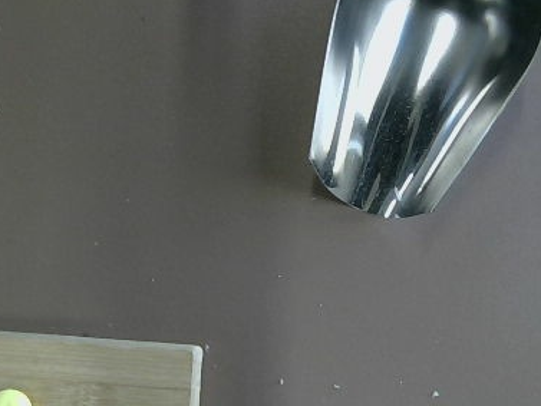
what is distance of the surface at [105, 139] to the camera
Approximately 36.7 cm

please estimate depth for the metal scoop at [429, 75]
Approximately 32.5 cm

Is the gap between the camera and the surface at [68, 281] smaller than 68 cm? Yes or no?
Yes

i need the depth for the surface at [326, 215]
Approximately 35.0 cm

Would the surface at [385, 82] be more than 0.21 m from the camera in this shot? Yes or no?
Yes

